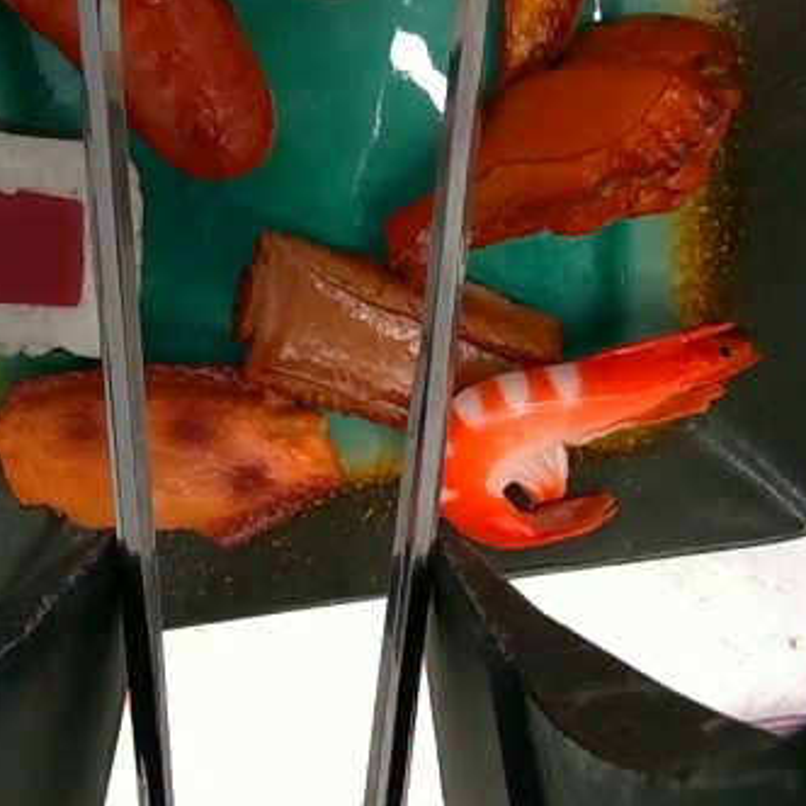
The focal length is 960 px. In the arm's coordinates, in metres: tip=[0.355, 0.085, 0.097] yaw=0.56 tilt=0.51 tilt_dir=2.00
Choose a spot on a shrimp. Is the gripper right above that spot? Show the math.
Shrimp: at (515, 426)
Going straight down, the gripper lands at: (269, 424)
Offset right in the image ≈ 0.051 m
Offset up in the image ≈ 0.004 m
Image right, in the arm's axes = (cos(yaw), sin(yaw)) = (cos(0.56), sin(0.56)) = (0.847, 0.531)
Image up, in the arm's axes = (-sin(yaw), cos(yaw)) = (-0.531, 0.847)
Move = offset right · image right + offset up · image up = 0.051 · (0.847, 0.531) + 0.004 · (-0.531, 0.847) = (0.041, 0.030) m
New position = tip + move = (0.355, 0.085) + (0.041, 0.030) = (0.396, 0.115) m
Distance to move = √(0.041² + 0.030²) = 0.051 m
Lined up (within 0.02 m)? 0.051 ≥ 0.02, so no
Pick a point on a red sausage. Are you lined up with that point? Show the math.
Red sausage: at (197, 93)
Going straight down, the gripper lands at: (269, 424)
Offset right in the image ≈ -0.011 m
Offset up in the image ≈ 0.067 m
Image right, in the arm's axes = (cos(yaw), sin(yaw)) = (cos(0.56), sin(0.56)) = (0.847, 0.531)
Image up, in the arm's axes = (-sin(yaw), cos(yaw)) = (-0.531, 0.847)
Move = offset right · image right + offset up · image up = -0.011 · (0.847, 0.531) + 0.067 · (-0.531, 0.847) = (-0.045, 0.051) m
New position = tip + move = (0.355, 0.085) + (-0.045, 0.051) = (0.310, 0.136) m
Distance to move = √((-0.045)² + 0.051²) = 0.068 m
Lined up (within 0.02 m)? 0.068 ≥ 0.02, so no
